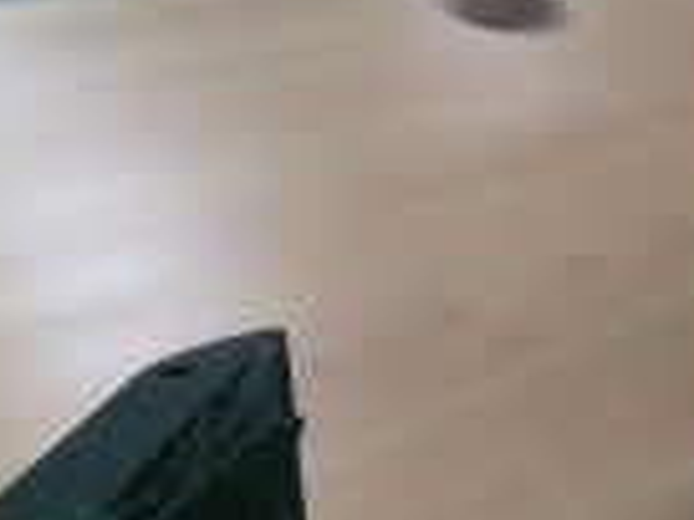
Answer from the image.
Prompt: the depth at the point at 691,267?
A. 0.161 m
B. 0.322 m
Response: B

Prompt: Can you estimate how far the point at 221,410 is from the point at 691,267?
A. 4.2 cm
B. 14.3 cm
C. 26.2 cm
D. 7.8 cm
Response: C

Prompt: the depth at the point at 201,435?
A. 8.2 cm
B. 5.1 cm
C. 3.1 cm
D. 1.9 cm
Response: A

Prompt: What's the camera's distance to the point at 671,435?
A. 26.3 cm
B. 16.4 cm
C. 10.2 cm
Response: A

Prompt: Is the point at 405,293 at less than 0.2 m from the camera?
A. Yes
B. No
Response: B

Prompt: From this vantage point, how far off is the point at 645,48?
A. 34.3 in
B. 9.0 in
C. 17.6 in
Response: C

